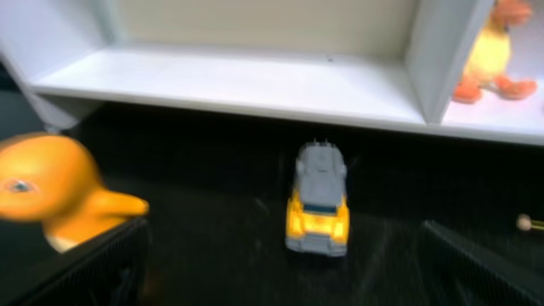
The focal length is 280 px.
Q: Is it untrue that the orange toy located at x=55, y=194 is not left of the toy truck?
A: Yes
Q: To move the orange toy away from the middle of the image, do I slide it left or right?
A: Left
